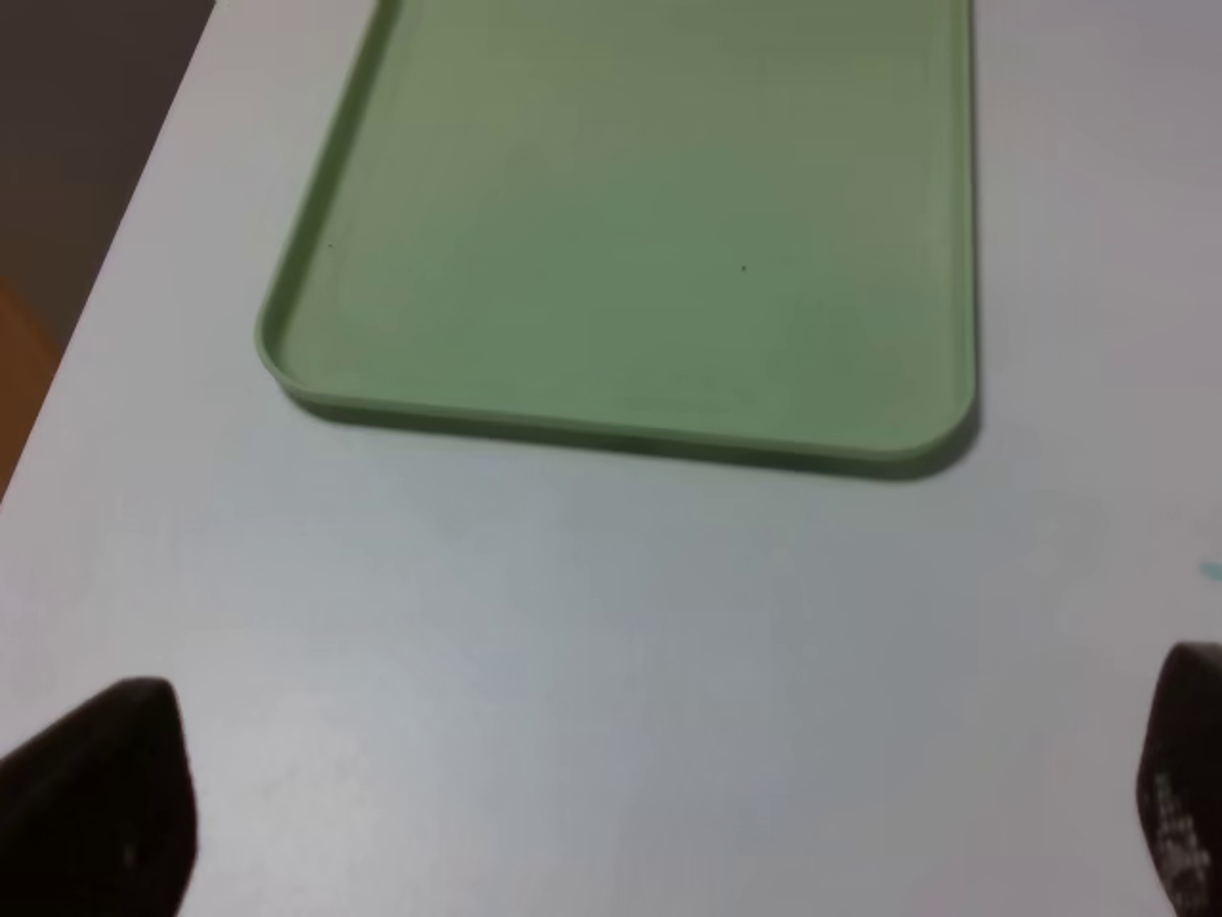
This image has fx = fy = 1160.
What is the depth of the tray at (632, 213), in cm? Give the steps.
True size ~ 27.0 cm
Opposite edges: (293, 238), (974, 238)
Size in pixels = 974 - 293 = 681 px
Distance = focal length * true size / size in pixels = 1160 * 27.0 / 681 = 46.0 cm
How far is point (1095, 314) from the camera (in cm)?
44.3
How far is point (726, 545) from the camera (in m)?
0.395
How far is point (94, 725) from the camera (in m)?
0.096
